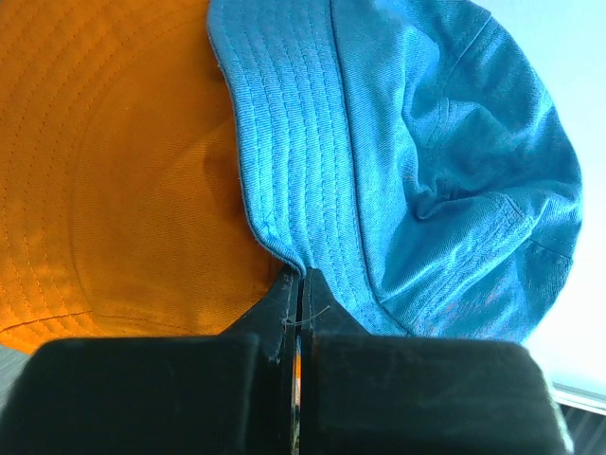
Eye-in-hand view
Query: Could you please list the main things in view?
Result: Orange hat, blue hat, black gripper
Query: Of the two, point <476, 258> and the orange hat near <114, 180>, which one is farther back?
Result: My answer is point <476, 258>.
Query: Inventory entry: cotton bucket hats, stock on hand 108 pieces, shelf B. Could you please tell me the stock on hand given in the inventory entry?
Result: 108 pieces
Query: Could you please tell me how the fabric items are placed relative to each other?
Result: The blue hat is next to the orange hat.
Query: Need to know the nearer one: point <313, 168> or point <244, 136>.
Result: point <244, 136>
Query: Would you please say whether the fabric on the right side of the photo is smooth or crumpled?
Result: It is crumpled, with visible folds.
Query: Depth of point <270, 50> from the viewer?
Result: That's 14.1 cm.
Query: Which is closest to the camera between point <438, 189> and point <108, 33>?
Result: Point <108, 33> is in front.
